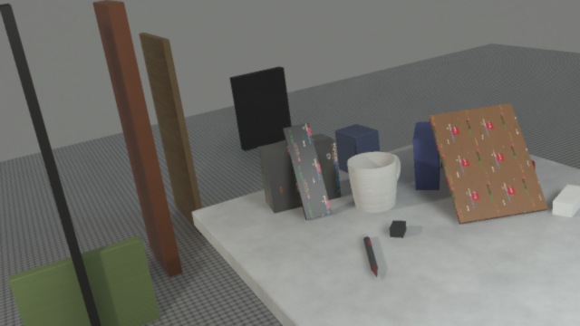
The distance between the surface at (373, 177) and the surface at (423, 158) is 118 mm.
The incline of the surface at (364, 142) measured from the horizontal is 90°.
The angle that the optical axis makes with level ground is 20°.
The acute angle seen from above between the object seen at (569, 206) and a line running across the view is 50°.
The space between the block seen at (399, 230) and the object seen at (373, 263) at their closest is 30 mm.
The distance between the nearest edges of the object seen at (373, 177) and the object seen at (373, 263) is 86 mm.
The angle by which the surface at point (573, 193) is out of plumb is 89°.
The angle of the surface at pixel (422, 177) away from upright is 0°.
